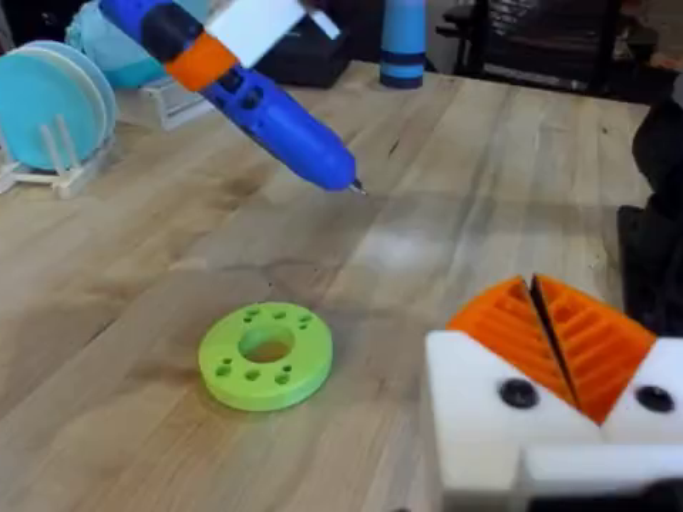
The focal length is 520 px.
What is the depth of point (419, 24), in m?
0.81
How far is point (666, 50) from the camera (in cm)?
187.1
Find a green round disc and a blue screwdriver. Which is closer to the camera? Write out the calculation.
Green round disc: pixel (266, 343), depth ≈ 37.5 cm
Blue screwdriver: pixel (157, 22), depth ≈ 30.0 cm
Compare the depths: 30.0 < 37.5
Answer: blue screwdriver
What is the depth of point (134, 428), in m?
0.32
